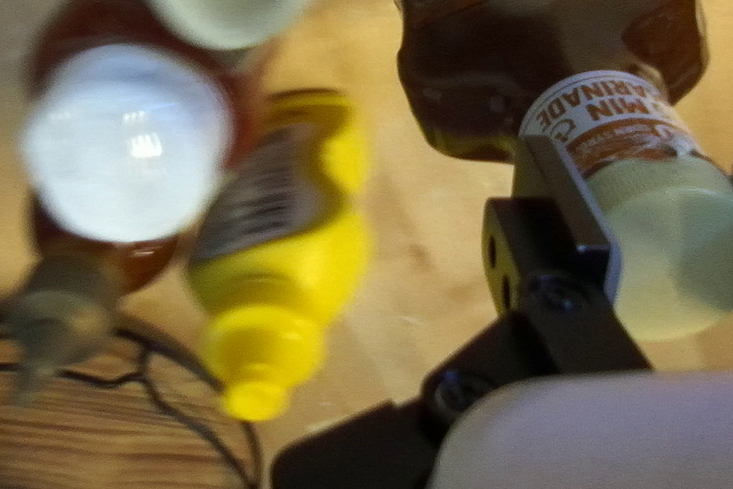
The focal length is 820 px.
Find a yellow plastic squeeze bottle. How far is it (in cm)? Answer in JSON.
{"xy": [277, 262], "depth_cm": 27.9}
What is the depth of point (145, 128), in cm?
21.2
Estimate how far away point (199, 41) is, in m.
0.213
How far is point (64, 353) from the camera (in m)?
0.243
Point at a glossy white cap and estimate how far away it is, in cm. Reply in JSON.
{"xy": [126, 136], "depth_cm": 21.3}
